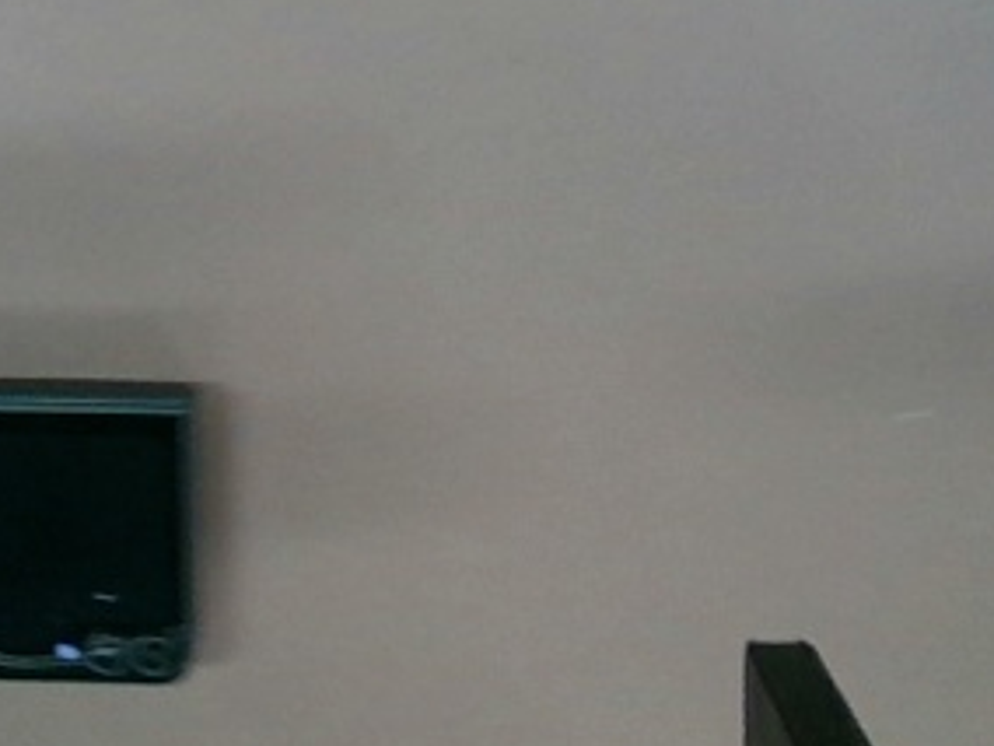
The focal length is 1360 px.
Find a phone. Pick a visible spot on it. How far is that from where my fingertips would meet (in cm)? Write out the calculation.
Where the fingertips would meet: pixel (345, 674), depth ~ 16.4 cm
Phone: pixel (68, 527), depth ~ 36.4 cm
Ahead = object depth - fingertip depth = 36.4 - 16.4 = 20.0 cm
Right of the fingertips ~ -8.8 cm
Down from the fingertips ~ 3.4 cm
Distance = sqrt(ahead**2 + right**2 + down**2) = sqrt(20.0**2 + (-8.8)**2 + 3.4**2) = 22.1 cm
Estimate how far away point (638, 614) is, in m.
0.38
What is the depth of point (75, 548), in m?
0.36
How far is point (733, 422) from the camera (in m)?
0.37
